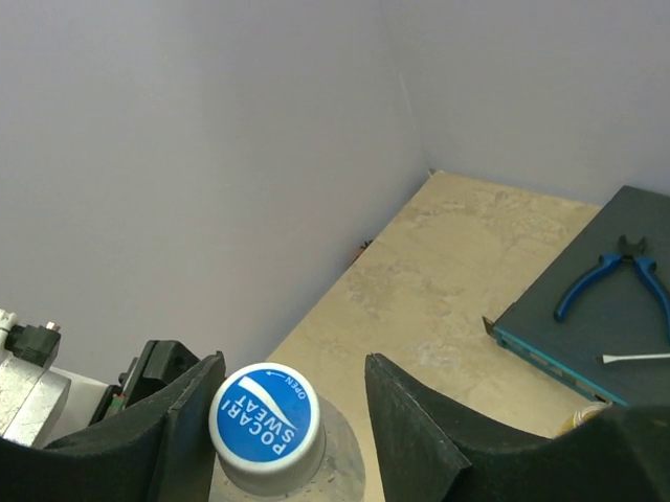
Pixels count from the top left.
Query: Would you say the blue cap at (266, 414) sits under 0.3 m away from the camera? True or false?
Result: True.
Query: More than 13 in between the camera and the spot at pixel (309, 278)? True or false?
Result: True.
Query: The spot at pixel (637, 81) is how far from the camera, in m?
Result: Roughly 0.557 m.
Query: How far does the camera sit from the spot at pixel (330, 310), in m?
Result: I'd estimate 0.773 m.
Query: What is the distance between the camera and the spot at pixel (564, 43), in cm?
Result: I'd say 58.0 cm.
